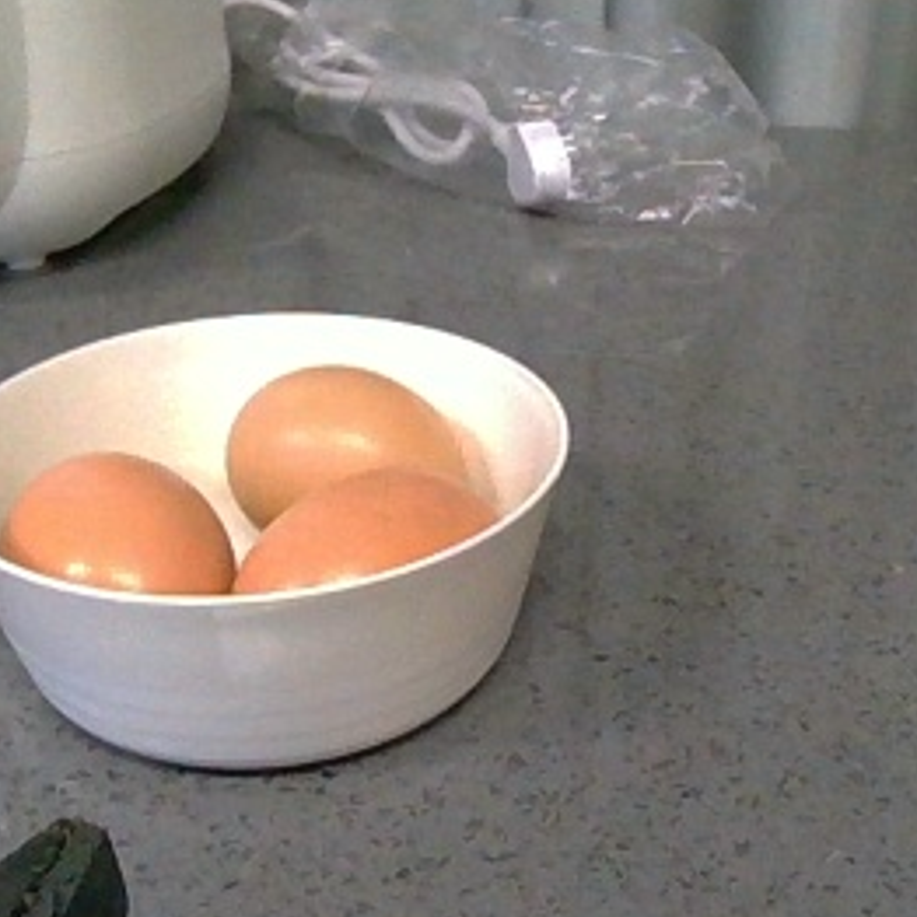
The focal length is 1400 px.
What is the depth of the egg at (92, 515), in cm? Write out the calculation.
Physical span ≈ 3.9 cm
Edge pixels: (16, 500), (228, 543)
Span in the image = √((228 - 16)² + (543 - 500)²) = 216 px
Depth = focal length × physical span / span in the image = 1400 × 3.9 / 216 = 25.3 cm
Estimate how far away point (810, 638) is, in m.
0.29
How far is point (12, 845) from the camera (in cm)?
23.6
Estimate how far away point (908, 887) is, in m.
0.23
